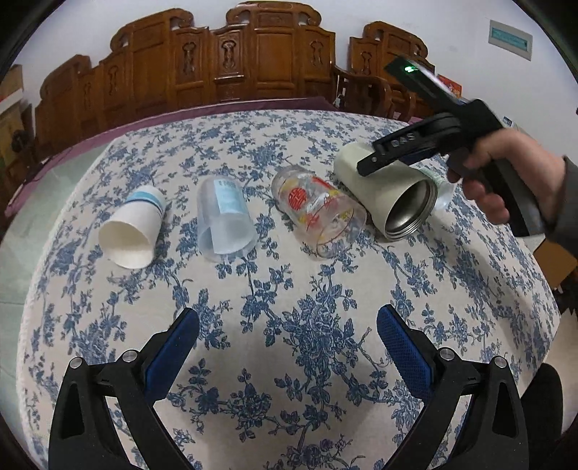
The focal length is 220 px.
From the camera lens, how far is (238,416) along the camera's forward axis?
133 millimetres

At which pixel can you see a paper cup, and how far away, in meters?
(132, 231), 0.181 meters

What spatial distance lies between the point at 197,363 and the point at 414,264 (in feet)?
0.837

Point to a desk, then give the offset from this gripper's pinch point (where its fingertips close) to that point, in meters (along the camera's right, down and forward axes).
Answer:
[289,289], offset (0.001, 0.007, 0.080)

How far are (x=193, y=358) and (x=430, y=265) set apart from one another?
0.281 metres

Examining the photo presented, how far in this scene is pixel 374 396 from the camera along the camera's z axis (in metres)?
0.147

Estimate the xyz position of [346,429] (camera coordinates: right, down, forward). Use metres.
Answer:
(0.047, 0.147, 0.129)

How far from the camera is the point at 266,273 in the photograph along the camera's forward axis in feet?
0.720

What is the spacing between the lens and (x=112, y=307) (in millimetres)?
175

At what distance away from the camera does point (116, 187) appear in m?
0.303

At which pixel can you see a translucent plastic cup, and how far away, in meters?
(224, 221), 0.194 meters

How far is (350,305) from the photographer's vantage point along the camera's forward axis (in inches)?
7.98

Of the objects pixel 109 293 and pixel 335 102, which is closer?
pixel 109 293

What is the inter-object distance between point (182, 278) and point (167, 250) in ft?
0.153

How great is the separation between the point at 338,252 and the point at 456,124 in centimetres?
18.2

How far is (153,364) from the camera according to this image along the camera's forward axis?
0.209ft

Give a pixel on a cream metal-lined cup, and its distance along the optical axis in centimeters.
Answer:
(387, 195), 21.7 centimeters

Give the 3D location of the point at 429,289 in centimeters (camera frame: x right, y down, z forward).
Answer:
(16.4, 5.1, 21.7)

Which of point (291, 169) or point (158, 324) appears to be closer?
point (158, 324)

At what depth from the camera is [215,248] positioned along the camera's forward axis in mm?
226

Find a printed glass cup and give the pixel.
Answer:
(318, 210)

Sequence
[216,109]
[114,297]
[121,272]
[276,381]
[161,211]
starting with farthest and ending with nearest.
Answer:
[216,109] > [161,211] > [121,272] > [114,297] > [276,381]
